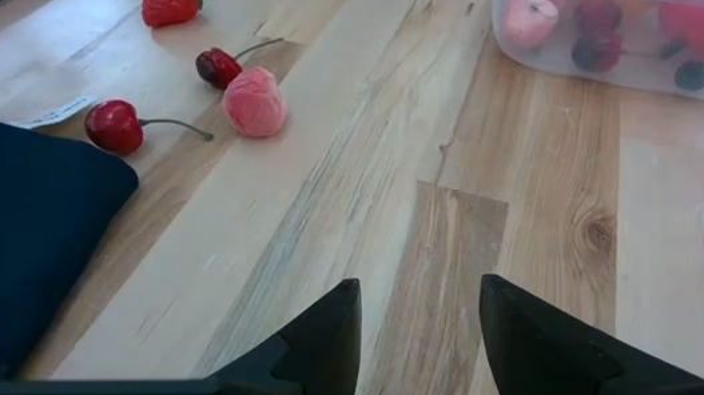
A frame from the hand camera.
Which side should I shove the navy cloth seen at (40, 190) from, left or right, so it slides out of the frame across the more distant side edge? -> Left
Suppose a gust pushed the pink ball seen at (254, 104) rightward in the camera's view. Would that bring it nearer to the white tag seen at (60, 114) side to side? -> No
A box must be placed so both the white tag seen at (60, 114) and the pink ball are to its right in the image. Which one should it sit just beside, the white tag seen at (60, 114) or the pink ball? -> The white tag
